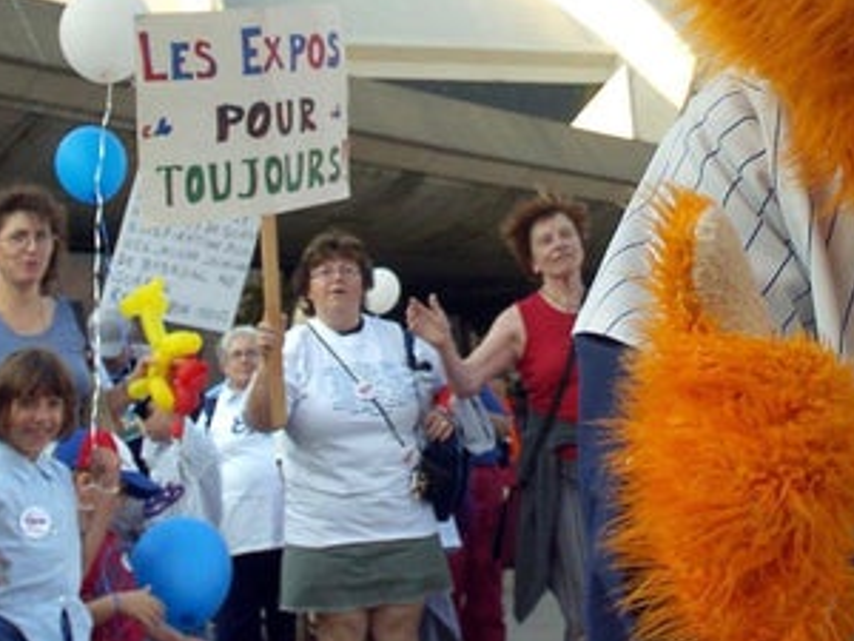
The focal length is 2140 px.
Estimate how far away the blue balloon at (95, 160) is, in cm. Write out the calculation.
Edges: (91, 123), (91, 207)
Real size ~ 34.2 cm
Size in pixels = 207 - 123 = 84 px
Distance from the camera = focal length * real size / size in pixels = 2140 * 34.2 / 84 = 871.3 cm
